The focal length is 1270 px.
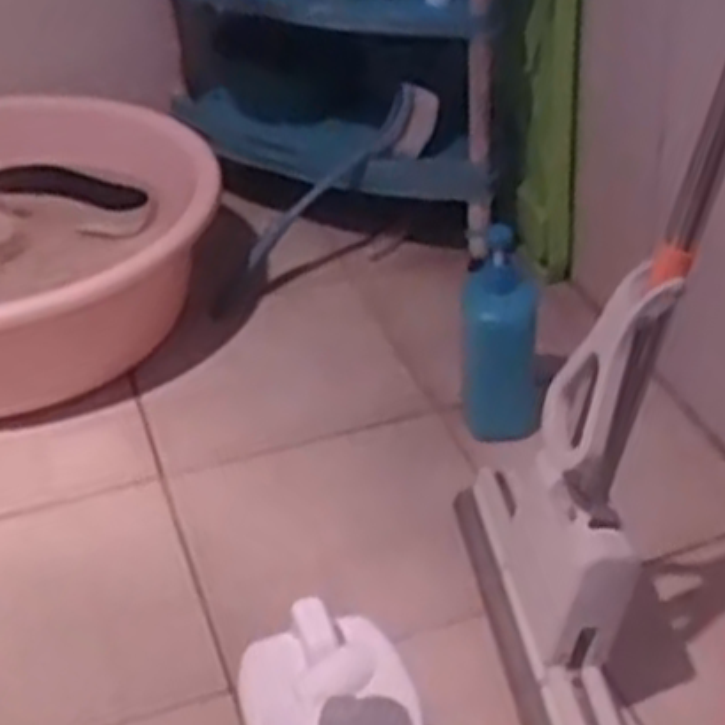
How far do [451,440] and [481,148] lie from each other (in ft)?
1.407

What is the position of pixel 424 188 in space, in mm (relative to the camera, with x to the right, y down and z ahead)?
(80, -223, 1629)

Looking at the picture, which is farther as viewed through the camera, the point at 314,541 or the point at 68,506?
the point at 68,506

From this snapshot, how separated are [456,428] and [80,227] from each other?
583 millimetres

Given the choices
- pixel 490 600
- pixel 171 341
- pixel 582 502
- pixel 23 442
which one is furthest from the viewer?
pixel 171 341

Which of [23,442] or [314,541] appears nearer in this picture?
[314,541]

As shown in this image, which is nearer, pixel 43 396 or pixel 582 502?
pixel 582 502

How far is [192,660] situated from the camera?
3.716ft

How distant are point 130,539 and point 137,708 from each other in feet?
0.643

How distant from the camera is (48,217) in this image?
5.335 ft

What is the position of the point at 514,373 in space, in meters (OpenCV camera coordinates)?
(0.160, 0.011, 1.323)

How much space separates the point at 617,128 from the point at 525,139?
12.0 cm

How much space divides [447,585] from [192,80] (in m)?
0.884

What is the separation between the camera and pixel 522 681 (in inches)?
41.95

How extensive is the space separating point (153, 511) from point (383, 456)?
229 mm

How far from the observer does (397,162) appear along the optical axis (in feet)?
5.229

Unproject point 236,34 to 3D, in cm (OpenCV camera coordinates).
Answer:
(-16.0, -42.3, 165.7)

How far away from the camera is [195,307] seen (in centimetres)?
154.6

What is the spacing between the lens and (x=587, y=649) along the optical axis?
0.996 m

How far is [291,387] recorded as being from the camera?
1.454 m

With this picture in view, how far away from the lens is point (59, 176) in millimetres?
1623

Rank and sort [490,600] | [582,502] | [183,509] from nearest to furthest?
[582,502] → [490,600] → [183,509]

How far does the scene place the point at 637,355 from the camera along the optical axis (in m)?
0.908
